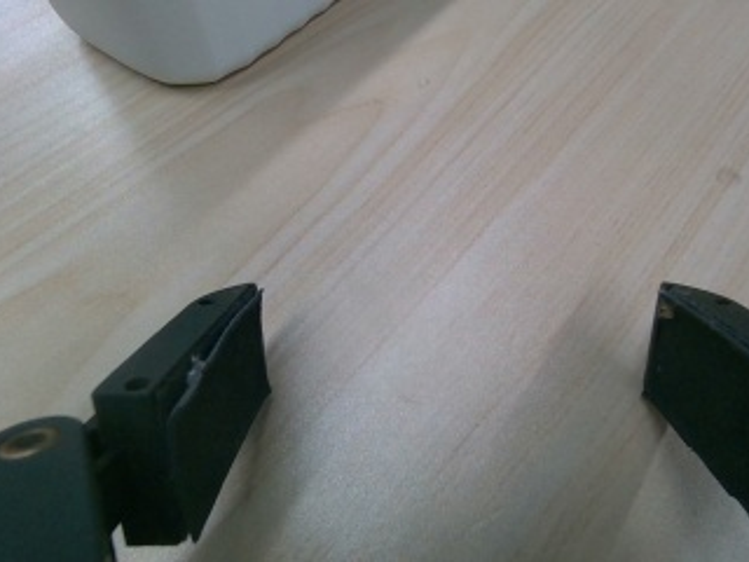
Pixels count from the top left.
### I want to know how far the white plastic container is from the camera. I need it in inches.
5.2

